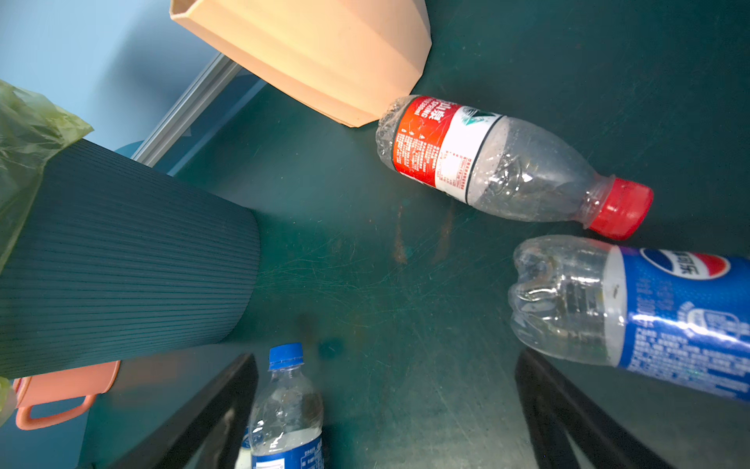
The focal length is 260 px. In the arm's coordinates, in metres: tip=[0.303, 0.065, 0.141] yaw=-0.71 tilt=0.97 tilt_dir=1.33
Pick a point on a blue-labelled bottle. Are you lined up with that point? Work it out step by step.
Blue-labelled bottle: pixel (649, 311)
Spot straight below the gripper: (469, 345)
Gap right in the image: about 0.091 m
Gap up in the image: about 0.018 m
Image right, in the arm's axes = (cos(yaw), sin(yaw)) = (cos(-0.71), sin(-0.71)) = (0.758, -0.652)
Image up, in the arm's axes = (-sin(yaw), cos(yaw)) = (0.652, 0.758)
Move = gap right * image right + gap up * image up = 0.091 * (0.758, -0.652) + 0.018 * (0.652, 0.758) = (0.081, -0.046) m
Goal = tip + move = (0.303, 0.065) + (0.081, -0.046) = (0.384, 0.019) m
Distance to move = sqrt(0.081^2 + (-0.046)^2) = 0.093 m
Lined up (within 0.02 m)? 0.093 >= 0.02, so no
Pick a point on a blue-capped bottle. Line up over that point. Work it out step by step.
Blue-capped bottle: pixel (285, 427)
Spot straight below the gripper: (469, 345)
Gap right in the image: about -0.141 m
Gap up in the image: about -0.058 m
Image right, in the arm's axes = (cos(yaw), sin(yaw)) = (cos(-0.71), sin(-0.71)) = (0.758, -0.652)
Image up, in the arm's axes = (-sin(yaw), cos(yaw)) = (0.652, 0.758)
Move = gap right * image right + gap up * image up = -0.141 * (0.758, -0.652) + (-0.058) * (0.652, 0.758) = (-0.145, 0.048) m
Goal = tip + move = (0.303, 0.065) + (-0.145, 0.048) = (0.158, 0.113) m
Distance to move = sqrt((-0.145)^2 + 0.048^2) = 0.153 m
Lined up before the move (within 0.02 m)? 0.153 >= 0.02, so no
